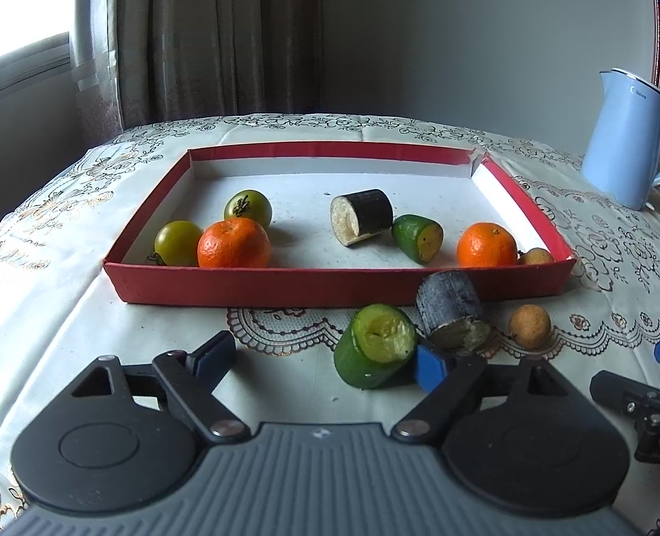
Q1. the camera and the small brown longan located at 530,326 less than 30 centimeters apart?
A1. Yes

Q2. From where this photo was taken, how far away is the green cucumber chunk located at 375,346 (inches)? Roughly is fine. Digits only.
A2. 5

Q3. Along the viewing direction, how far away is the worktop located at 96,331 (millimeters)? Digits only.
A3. 154

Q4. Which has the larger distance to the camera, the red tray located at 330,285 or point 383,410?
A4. red tray located at 330,285

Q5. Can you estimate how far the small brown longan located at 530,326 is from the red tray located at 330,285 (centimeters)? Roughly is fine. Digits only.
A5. 11

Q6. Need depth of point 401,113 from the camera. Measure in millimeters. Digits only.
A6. 1066

